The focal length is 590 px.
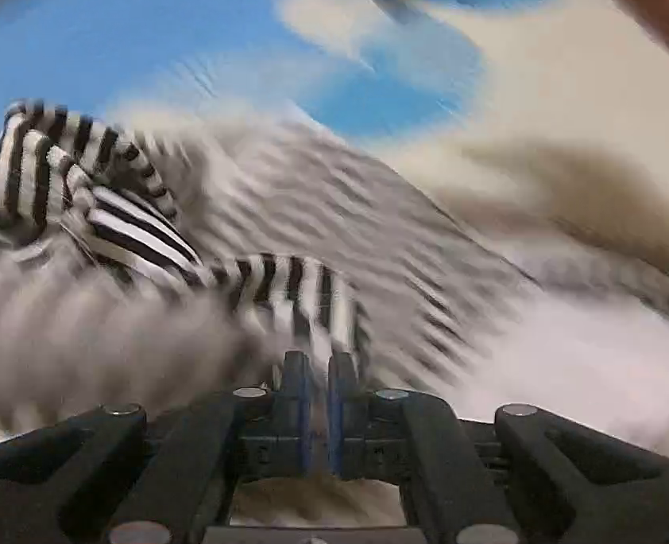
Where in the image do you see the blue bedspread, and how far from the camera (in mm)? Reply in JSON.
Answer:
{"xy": [113, 9], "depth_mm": 729}

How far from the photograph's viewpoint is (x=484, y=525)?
66 mm

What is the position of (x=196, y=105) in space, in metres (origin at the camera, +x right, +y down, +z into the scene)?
(-0.132, -0.158, 0.541)

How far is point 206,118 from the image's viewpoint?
1.712 feet

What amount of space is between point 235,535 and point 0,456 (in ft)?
0.135

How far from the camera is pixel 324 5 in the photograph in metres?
0.676

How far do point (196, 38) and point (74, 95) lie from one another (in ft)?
0.527

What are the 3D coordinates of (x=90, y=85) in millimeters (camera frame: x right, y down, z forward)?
(-267, -201, 587)

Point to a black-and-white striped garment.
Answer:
(145, 232)

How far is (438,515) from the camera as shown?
2.71 inches

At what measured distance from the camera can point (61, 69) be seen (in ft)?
2.051

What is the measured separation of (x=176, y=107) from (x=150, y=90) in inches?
2.15

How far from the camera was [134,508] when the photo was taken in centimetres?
6.7

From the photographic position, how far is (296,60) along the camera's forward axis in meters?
0.585

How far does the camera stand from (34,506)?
64mm
